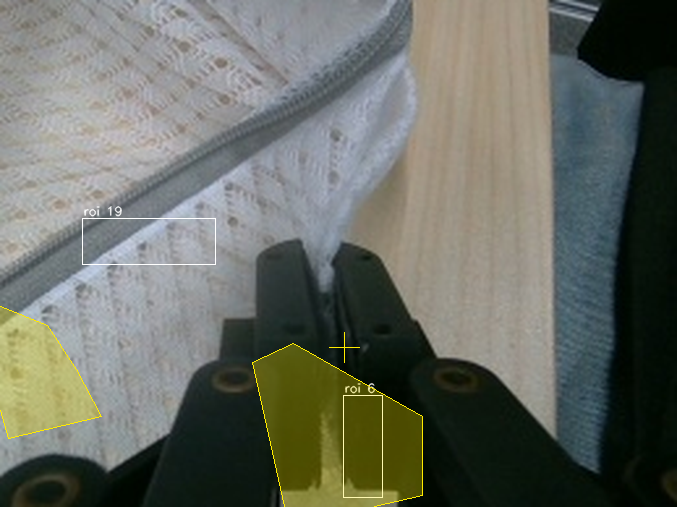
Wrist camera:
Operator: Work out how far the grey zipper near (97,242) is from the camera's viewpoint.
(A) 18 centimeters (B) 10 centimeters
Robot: B
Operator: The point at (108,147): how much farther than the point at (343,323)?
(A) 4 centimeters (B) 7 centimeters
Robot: A
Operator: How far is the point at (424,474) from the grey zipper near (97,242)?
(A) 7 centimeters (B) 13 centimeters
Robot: A
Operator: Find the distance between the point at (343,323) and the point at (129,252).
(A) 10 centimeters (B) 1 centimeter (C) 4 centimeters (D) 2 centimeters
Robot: C
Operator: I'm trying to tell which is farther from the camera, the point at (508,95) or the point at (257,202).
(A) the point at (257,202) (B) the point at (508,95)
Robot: B
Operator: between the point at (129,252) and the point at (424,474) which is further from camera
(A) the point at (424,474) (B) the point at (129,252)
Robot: B
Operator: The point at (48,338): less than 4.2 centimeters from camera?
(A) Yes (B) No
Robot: B
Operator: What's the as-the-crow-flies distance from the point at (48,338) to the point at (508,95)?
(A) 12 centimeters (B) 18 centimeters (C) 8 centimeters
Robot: A
